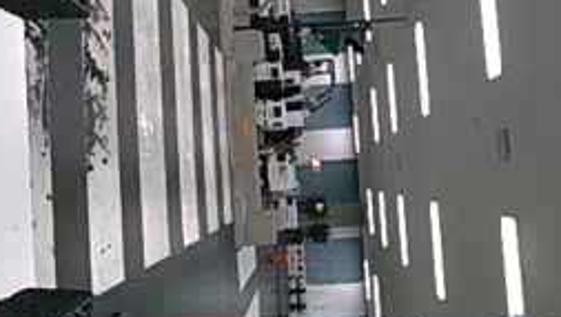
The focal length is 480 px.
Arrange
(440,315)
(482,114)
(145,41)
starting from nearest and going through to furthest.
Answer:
(145,41) < (482,114) < (440,315)

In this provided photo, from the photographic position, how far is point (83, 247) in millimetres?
2278

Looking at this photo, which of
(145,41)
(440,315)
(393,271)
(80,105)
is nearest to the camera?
(80,105)

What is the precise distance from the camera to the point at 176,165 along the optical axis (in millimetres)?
3923

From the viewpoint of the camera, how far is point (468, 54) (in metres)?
4.716

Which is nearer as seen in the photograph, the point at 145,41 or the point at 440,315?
the point at 145,41

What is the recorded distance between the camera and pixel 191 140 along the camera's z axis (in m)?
4.480

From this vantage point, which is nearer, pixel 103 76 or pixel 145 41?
pixel 103 76

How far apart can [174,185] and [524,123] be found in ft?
8.932

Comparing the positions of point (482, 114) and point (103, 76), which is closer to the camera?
point (103, 76)

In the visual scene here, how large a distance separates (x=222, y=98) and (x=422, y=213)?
11.006 feet

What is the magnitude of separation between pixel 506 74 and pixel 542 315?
184.3 centimetres

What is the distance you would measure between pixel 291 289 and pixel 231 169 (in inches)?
329.71

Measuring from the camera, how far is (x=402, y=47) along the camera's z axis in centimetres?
770.0

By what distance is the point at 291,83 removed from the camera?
10059 mm

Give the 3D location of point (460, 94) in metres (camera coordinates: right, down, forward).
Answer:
(1.868, -0.672, 5.051)

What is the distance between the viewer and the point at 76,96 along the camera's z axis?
90.48 inches

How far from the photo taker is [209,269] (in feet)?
16.202

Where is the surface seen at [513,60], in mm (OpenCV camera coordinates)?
(1785, -751, 3715)

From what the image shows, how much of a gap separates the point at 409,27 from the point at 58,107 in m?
6.023

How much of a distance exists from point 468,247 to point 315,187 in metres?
8.724

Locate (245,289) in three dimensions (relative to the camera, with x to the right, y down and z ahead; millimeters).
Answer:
(-529, 1927, 7109)

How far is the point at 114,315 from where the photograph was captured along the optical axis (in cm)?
257.8
